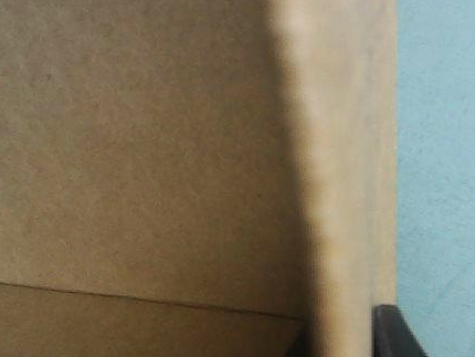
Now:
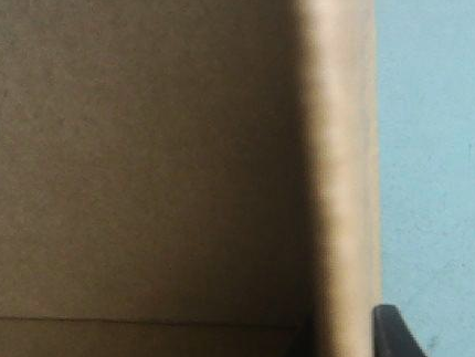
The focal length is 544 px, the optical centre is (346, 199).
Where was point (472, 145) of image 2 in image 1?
out of view
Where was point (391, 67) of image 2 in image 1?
[412, 7]
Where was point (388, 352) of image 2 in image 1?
on the gripper
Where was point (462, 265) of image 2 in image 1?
out of view
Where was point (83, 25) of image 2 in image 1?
out of view
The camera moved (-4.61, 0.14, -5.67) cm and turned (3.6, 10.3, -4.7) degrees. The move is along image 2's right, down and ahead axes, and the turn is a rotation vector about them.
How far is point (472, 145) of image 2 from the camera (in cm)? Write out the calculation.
Match in image 1: out of view, so can't triangulate
Depth by eye ~ 41.3 cm
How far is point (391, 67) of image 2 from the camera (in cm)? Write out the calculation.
Match in image 1: (412, 7)
Lens distortion: small
With the camera's turn undone = (412, 7) rotated by (-3.6, -10.3, 4.7) degrees = (327, 48)
Disparity in x = 327 - 391 = -64 px
Pixels from centre = 327 - 346 = -19 px
Depth = (focal length * move right - pixels from centre * move ahead) / disparity = (544 * (-4.61) - (-19) * (-5.67)) / (-64) = (-2507.84 - 107.73) / (-64) = -2615.57 / (-64) = 40.9 cm
